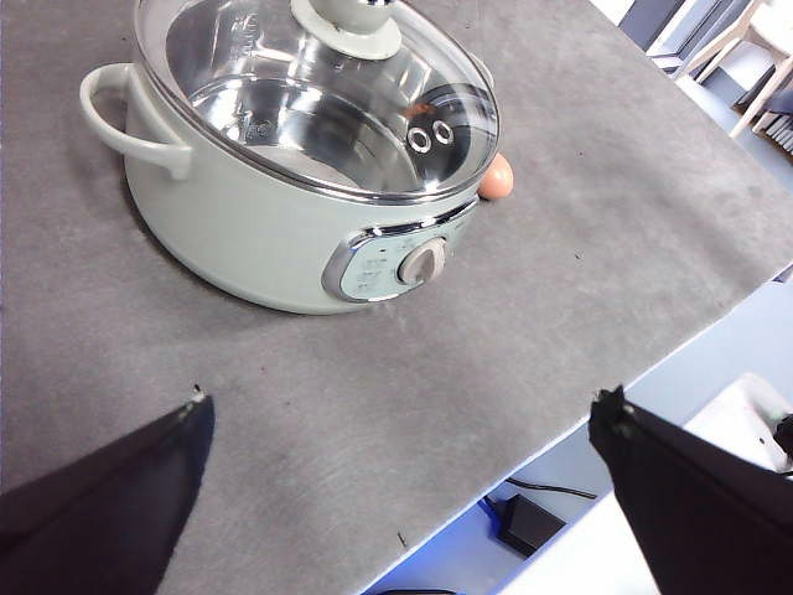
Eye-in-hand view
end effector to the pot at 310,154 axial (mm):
394
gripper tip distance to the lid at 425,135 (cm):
35.3
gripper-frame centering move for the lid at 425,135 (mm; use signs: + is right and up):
[16, 36]
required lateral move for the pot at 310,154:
left
